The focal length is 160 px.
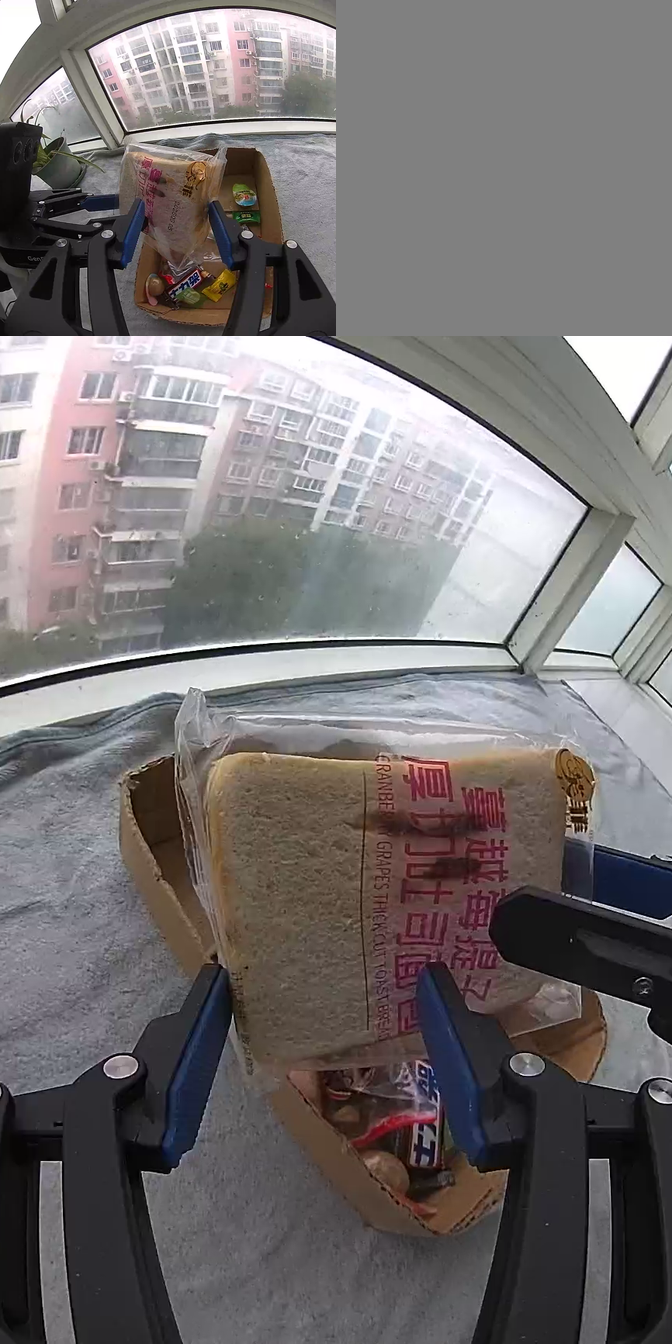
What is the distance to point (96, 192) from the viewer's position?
1.226 ft

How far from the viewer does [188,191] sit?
0.100m

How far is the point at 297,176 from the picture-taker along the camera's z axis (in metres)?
0.241

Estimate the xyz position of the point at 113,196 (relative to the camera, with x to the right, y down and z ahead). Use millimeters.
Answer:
(-63, 32, 175)

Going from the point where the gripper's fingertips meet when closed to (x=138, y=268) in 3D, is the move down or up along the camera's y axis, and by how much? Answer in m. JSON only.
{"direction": "down", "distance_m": 0.091}

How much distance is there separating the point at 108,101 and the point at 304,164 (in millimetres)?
511

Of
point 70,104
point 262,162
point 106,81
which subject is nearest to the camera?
point 262,162

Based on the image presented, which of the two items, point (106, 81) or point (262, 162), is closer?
point (262, 162)

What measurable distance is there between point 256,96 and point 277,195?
0.234 metres

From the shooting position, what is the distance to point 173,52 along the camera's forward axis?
10.95 inches

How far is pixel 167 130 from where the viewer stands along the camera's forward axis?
428mm

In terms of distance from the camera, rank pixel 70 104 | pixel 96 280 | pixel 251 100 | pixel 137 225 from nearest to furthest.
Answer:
pixel 96 280 < pixel 137 225 < pixel 251 100 < pixel 70 104

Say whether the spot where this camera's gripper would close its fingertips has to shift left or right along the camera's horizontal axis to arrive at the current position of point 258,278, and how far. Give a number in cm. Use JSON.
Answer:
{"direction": "right", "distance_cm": 2.8}

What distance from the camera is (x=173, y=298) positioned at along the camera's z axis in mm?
160

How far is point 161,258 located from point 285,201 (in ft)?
0.757

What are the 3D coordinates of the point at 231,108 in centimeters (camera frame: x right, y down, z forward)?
(15.7, -14.7, 35.4)

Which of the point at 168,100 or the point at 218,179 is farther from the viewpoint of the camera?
the point at 168,100

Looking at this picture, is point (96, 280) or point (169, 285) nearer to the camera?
point (96, 280)

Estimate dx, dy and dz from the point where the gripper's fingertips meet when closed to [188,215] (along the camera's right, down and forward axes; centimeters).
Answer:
(0.7, -0.1, -2.6)

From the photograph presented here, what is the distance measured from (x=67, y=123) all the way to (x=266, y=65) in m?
0.632

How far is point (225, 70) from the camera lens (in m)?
0.287

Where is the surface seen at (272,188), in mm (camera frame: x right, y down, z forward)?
(146, 30, 188)

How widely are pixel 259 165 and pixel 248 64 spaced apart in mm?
222

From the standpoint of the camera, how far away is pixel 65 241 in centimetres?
6.5

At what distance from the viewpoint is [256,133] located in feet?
1.117

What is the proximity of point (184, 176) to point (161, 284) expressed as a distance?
16.7 centimetres

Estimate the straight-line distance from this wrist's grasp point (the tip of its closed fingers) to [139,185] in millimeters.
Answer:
35
